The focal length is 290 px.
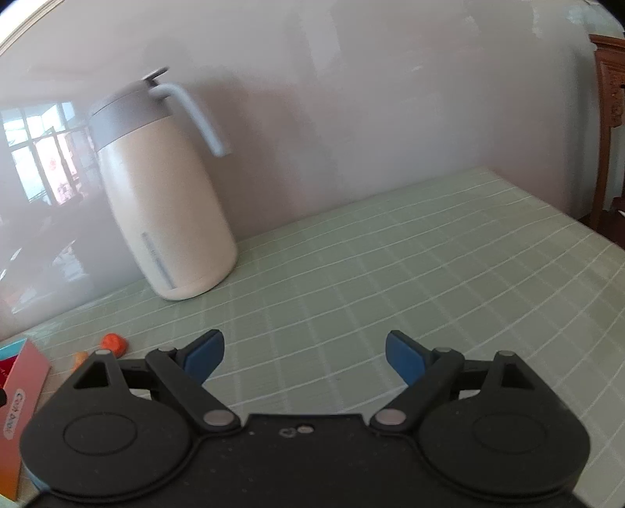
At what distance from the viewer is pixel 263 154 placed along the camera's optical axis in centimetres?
39.8

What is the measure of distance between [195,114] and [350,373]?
11.14 inches

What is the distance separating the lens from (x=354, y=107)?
0.385m

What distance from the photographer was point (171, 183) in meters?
0.276

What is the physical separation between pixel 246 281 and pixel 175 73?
1.009 ft

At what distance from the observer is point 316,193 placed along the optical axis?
44.2cm

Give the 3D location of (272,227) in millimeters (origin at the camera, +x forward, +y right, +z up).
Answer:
(456, -52, 60)

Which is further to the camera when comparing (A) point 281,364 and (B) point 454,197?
(B) point 454,197

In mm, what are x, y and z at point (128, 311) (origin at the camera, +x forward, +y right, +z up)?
(352, -250, -65)

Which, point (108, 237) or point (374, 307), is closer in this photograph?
point (374, 307)

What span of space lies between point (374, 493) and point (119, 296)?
0.478 metres

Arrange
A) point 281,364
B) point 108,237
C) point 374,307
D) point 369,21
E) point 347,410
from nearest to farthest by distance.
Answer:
point 347,410, point 281,364, point 374,307, point 369,21, point 108,237

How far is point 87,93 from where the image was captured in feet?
0.934

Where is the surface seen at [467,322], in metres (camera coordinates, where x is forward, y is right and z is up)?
(0.209, 0.132, -0.047)

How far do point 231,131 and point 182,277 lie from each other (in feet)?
0.701

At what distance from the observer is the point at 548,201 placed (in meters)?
0.542

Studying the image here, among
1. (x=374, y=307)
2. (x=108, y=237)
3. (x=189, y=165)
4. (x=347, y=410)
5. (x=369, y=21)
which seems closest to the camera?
(x=347, y=410)

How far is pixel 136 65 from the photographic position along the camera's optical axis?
288mm

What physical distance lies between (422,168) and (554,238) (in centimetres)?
26.0

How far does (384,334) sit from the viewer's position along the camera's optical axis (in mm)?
228

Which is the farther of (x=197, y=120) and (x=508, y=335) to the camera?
(x=197, y=120)

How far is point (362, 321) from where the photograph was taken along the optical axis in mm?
246

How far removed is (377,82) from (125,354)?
19.84 inches
